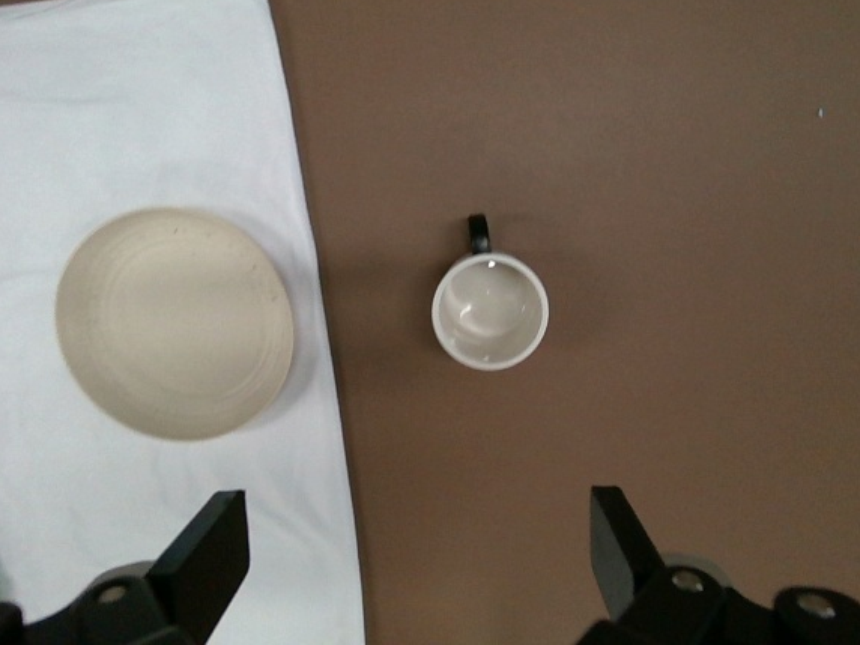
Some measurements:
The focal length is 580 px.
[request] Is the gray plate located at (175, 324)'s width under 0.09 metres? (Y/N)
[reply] N
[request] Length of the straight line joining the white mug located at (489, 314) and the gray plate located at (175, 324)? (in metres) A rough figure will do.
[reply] 0.30 metres
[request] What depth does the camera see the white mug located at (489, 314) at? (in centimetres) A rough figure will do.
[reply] 56 centimetres
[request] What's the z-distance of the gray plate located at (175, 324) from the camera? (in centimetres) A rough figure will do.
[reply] 56 centimetres
